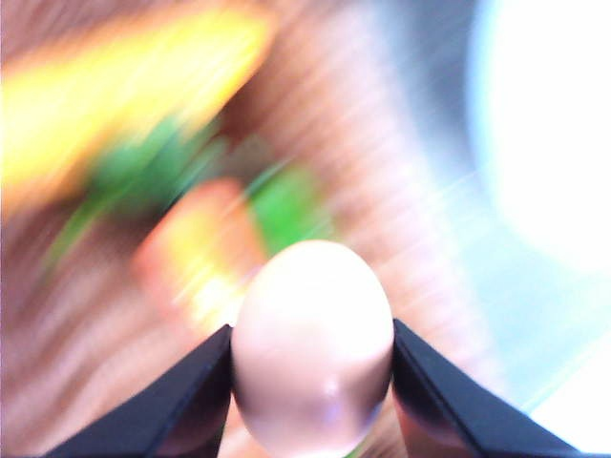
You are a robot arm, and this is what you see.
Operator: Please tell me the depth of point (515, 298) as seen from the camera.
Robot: approximately 28 centimeters
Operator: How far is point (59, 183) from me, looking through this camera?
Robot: approximately 19 centimeters
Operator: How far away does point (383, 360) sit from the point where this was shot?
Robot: approximately 10 centimeters
